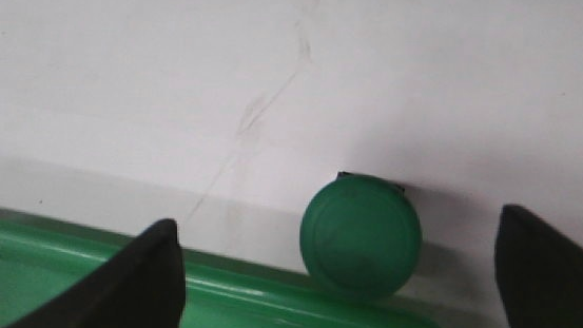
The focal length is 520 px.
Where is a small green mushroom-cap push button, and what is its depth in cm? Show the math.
Position in the image: (360, 230)
Endpoints: (345, 297), (375, 178)
Size in pixels = √((375 - 345)² + (297 - 178)²) = 123 px
Actual size ≈ 3.8 cm
Depth = focal length · actual size / size in pixels = 520 · 3.8 / 123 = 16.1 cm
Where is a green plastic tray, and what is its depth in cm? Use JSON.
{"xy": [251, 325], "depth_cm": 23.1}
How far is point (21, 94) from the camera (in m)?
0.254
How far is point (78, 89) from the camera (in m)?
0.253
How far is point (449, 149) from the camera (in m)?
0.240
